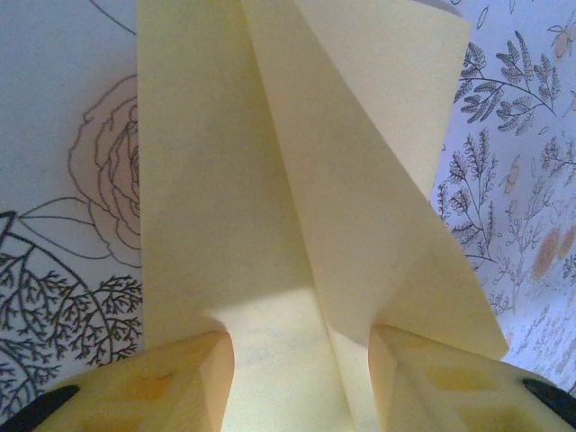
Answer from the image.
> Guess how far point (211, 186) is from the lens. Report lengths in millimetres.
Around 76 mm.
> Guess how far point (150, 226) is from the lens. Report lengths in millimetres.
Around 71 mm.
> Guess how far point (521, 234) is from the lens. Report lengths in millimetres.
Around 199 mm.
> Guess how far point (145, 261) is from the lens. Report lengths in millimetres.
Around 73 mm.
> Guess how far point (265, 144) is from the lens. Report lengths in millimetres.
Around 81 mm.
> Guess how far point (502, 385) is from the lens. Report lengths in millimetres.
Around 61 mm.
